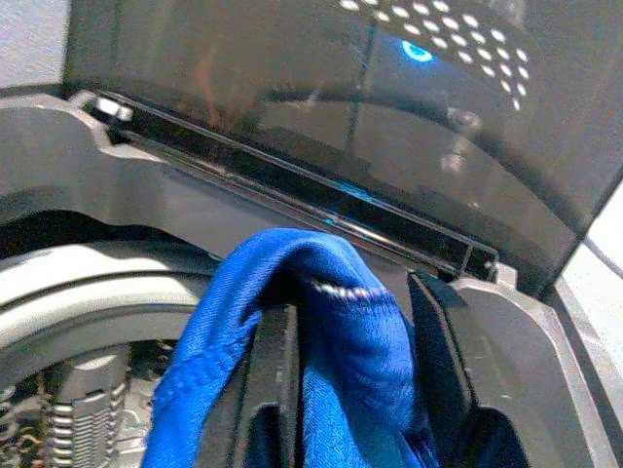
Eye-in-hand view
* **the point at (x=54, y=324) distance from lens (m):** 0.345
* **depth to the steel drum at (x=89, y=420) (m):** 0.444
* **the point at (x=321, y=439) observed depth (m):** 0.080
* **the point at (x=315, y=187) to the steel drum at (x=89, y=420) dist (m):** 0.384
* **the point at (x=315, y=187) distance to camera (m):** 0.296
* **more distant: the point at (x=576, y=142) or the point at (x=15, y=177):** point at (x=15, y=177)
* **the point at (x=312, y=212) depth value (m):** 0.294
